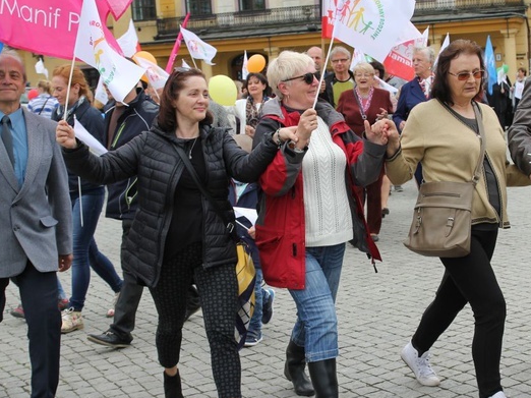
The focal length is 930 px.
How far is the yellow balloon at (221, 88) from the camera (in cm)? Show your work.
Endpoints: (222, 74), (222, 106)
True span ≈ 29.4 cm
Apparent span = 106 - 74 = 32 px
Distance = focal length * true span / apparent span = 930 * 29.4 / 32 = 854.4 cm
